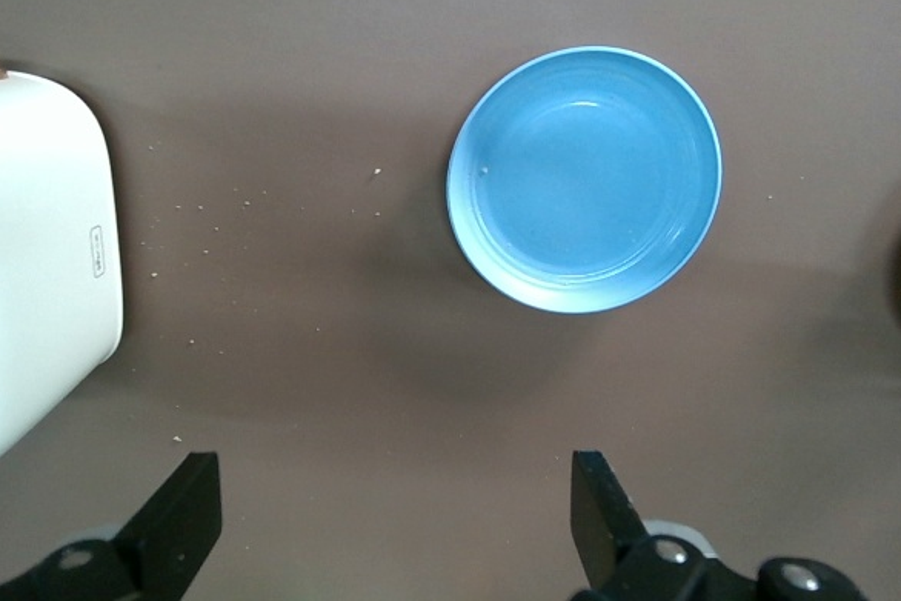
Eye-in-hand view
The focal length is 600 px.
Work out how much the end effector should move sideways and vertically to point at the blue plate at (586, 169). Measure in cm. Leave out the unit. Count right and down as positive.
[+12.2, -8.9]
40 cm forward along the gripper axis — would that still leave it short of the white toaster?
no
In the gripper's frame, what is the left/right and up/down move toward the white toaster in cm? Leave out the unit. Count right and down as positive.
[-22.8, -4.2]
Compute the distance along the gripper's forward axis from the finger tips to the blue plate. Measure in cm. Leave out the unit.
29.0
